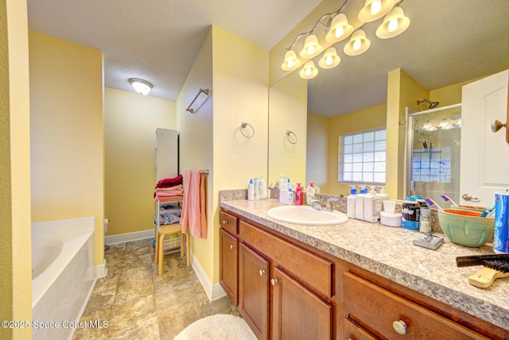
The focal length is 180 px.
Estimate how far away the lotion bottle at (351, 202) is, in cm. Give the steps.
Edges: (352, 186), (351, 218)
Real size ≈ 19.5 cm
Apparent size = √((352 - 351)² + (218 - 186)²) = 32 px
Distance from the camera = focal length × real size / apparent size = 180 × 19.5 / 32 = 109.7 cm
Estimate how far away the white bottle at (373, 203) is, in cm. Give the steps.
Edges: (373, 188), (370, 222)
Real size ≈ 18.7 cm
Apparent size = √((373 - 370)² + (222 - 188)²) = 34 px
Distance from the camera = focal length × real size / apparent size = 180 × 18.7 / 34 = 99.0 cm
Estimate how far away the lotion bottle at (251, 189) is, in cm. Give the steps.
Edges: (251, 179), (251, 200)
Real size ≈ 20.3 cm
Apparent size = 200 - 179 = 21 px
Distance from the camera = focal length × real size / apparent size = 180 × 20.3 / 21 = 174.0 cm
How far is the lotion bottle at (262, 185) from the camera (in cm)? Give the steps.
Edges: (261, 174), (263, 199)
Real size ≈ 24.0 cm
Apparent size = √((263 - 261)² + (199 - 174)²) = 25 px
Distance from the camera = focal length × real size / apparent size = 180 × 24.0 / 25 = 172.8 cm
